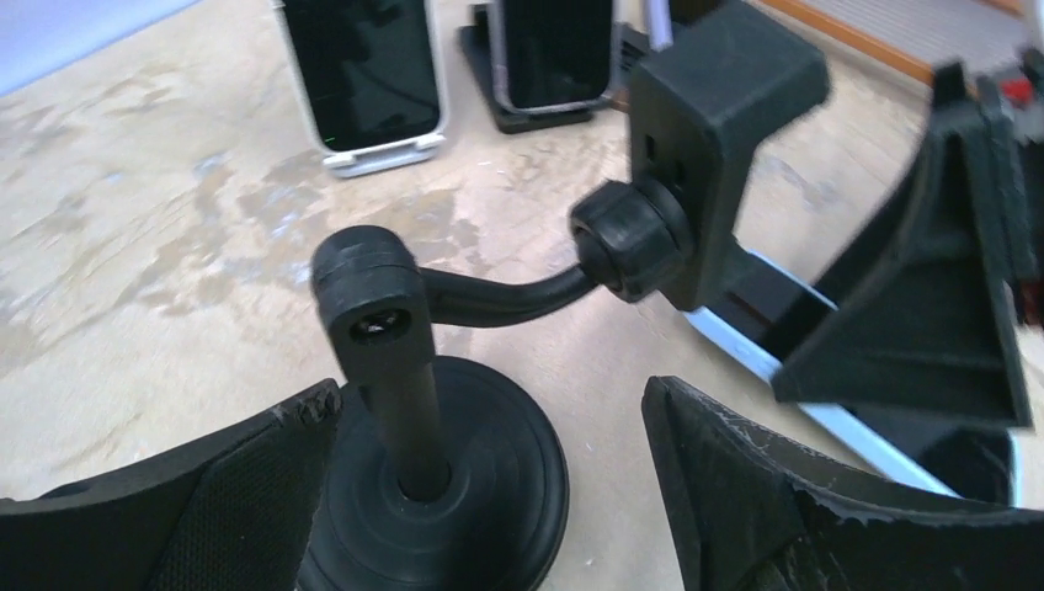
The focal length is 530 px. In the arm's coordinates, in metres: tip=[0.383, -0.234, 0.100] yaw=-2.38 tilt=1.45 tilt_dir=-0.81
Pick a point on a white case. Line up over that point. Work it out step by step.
White case: at (357, 163)
Where the gripper would land: (502, 390)
Gap right in the image ≈ -0.087 m
Gap up in the image ≈ 0.169 m
Image right, in the arm's axes = (cos(yaw), sin(yaw)) = (cos(-2.38), sin(-2.38)) = (-0.724, -0.690)
Image up, in the arm's axes = (-sin(yaw), cos(yaw)) = (0.690, -0.724)
Move = gap right × image right + gap up × image up = -0.087 × (-0.724, -0.690) + 0.169 × (0.690, -0.724) = (0.180, -0.062) m
Target = tip + move = (0.383, -0.234) + (0.180, -0.062) = (0.563, -0.296) m
Distance to move = √(0.180² + (-0.062)²) = 0.190 m
Lined up already (within 0.02 m)? 0.190 ≥ 0.02, so no
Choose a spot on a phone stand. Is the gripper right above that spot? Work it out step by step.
Phone stand: at (473, 36)
Where the gripper would land: (502, 390)
Gap right in the image ≈ -0.032 m
Gap up in the image ≈ 0.310 m
Image right, in the arm's axes = (cos(yaw), sin(yaw)) = (cos(-2.38), sin(-2.38)) = (-0.724, -0.690)
Image up, in the arm's axes = (-sin(yaw), cos(yaw)) = (0.690, -0.724)
Move = gap right × image right + gap up × image up = -0.032 × (-0.724, -0.690) + 0.310 × (0.690, -0.724) = (0.237, -0.202) m
Target = tip + move = (0.383, -0.234) + (0.237, -0.202) = (0.620, -0.436) m
Distance to move = √(0.237² + (-0.202)²) = 0.311 m
Lined up (within 0.02 m)? 0.311 ≥ 0.02, so no
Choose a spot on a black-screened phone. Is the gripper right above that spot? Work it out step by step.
Black-screened phone: at (360, 40)
Where the gripper would land: (502, 390)
Gap right in the image ≈ -0.077 m
Gap up in the image ≈ 0.188 m
Image right, in the arm's axes = (cos(yaw), sin(yaw)) = (cos(-2.38), sin(-2.38)) = (-0.724, -0.690)
Image up, in the arm's axes = (-sin(yaw), cos(yaw)) = (0.690, -0.724)
Move = gap right × image right + gap up × image up = -0.077 × (-0.724, -0.690) + 0.188 × (0.690, -0.724) = (0.185, -0.083) m
Target = tip + move = (0.383, -0.234) + (0.185, -0.083) = (0.568, -0.317) m
Distance to move = √(0.185² + (-0.083)²) = 0.203 m
Lined up (within 0.02 m)? 0.203 ≥ 0.02, so no
